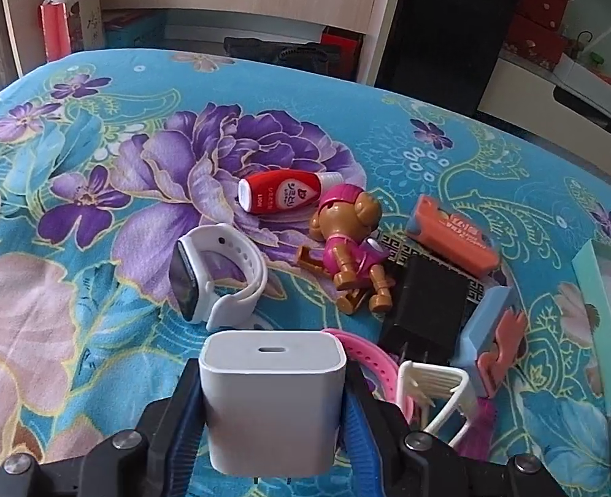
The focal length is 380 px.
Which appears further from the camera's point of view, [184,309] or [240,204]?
[240,204]

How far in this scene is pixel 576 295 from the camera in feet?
0.848

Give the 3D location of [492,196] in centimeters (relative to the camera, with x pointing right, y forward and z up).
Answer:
(16.9, 30.9, 4.9)

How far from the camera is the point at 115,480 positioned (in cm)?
5.6

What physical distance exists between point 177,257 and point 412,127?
269 mm

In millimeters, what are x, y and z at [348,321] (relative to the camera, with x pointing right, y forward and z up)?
(24, 205, -40)

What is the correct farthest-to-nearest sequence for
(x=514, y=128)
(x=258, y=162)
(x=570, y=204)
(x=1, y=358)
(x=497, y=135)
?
1. (x=514, y=128)
2. (x=497, y=135)
3. (x=570, y=204)
4. (x=258, y=162)
5. (x=1, y=358)

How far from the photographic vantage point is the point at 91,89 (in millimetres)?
321

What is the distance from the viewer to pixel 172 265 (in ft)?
0.623

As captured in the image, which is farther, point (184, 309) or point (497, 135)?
point (497, 135)

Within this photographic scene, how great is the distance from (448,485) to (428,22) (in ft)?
4.193

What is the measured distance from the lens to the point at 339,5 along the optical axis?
1.164m

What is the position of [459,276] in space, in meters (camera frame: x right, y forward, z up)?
(0.090, 0.208, -0.015)

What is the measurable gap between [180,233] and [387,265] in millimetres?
126

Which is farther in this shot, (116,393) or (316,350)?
(116,393)

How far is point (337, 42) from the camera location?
1279 mm

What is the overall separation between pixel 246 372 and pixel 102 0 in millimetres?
1722

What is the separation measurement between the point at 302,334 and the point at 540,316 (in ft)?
0.704

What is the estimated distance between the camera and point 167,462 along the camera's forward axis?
2.62 inches

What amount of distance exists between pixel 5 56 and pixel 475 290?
5.113 feet

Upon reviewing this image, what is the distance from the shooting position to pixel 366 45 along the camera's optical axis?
1123 millimetres

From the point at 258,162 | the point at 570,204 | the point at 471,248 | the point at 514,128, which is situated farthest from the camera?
the point at 514,128

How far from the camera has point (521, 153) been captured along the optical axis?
373mm
